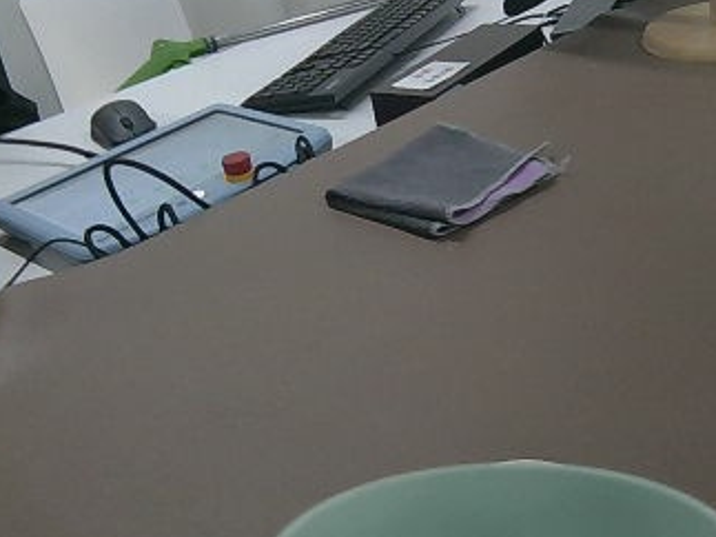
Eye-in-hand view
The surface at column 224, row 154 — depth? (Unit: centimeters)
The estimated depth of the surface at column 224, row 154 from the camera is 107.8 cm.

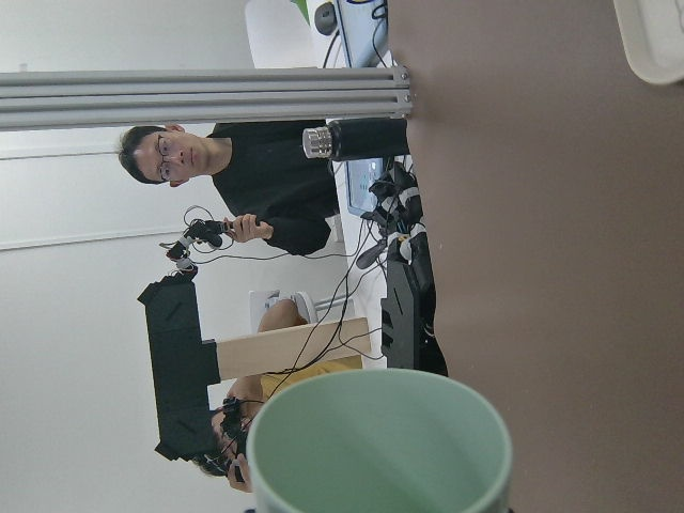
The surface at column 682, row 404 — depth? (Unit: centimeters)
The estimated depth of the surface at column 682, row 404 from the camera is 37.9 cm.

